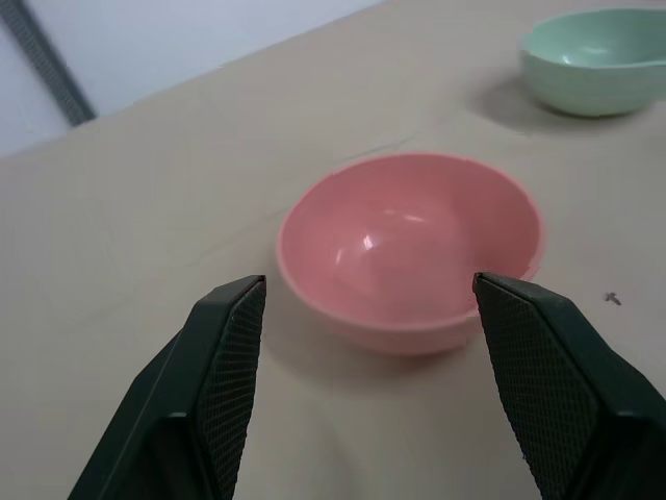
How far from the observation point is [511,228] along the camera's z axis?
0.748 ft

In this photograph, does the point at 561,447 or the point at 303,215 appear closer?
the point at 561,447

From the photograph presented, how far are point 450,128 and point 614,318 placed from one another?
23.3 centimetres

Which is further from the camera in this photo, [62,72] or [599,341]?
[62,72]

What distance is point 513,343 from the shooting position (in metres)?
0.081

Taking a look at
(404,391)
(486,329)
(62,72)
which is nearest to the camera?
(486,329)

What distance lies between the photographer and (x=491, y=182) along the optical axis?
240 millimetres

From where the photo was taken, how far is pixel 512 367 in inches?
3.22

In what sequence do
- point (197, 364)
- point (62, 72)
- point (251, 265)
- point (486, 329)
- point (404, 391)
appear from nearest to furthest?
point (197, 364), point (486, 329), point (404, 391), point (251, 265), point (62, 72)

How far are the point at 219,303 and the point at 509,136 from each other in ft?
1.153

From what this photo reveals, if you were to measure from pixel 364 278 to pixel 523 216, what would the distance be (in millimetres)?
98

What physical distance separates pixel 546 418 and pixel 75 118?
2.510 ft

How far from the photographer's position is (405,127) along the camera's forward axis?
0.401 metres

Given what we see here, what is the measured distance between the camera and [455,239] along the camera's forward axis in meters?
0.258

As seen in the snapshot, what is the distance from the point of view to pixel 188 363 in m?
0.063

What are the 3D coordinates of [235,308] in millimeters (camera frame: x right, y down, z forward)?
(-18, 11, 76)

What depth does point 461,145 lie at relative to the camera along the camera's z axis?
0.363m

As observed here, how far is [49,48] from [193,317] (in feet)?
2.299

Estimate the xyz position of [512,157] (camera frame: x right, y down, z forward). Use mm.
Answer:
(148, -77, 336)

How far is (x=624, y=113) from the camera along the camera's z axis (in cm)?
35.1

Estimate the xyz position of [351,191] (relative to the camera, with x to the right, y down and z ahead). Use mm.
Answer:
(12, -40, 270)

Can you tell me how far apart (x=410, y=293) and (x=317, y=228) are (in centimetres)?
6.9

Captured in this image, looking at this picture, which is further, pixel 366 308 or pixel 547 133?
pixel 547 133
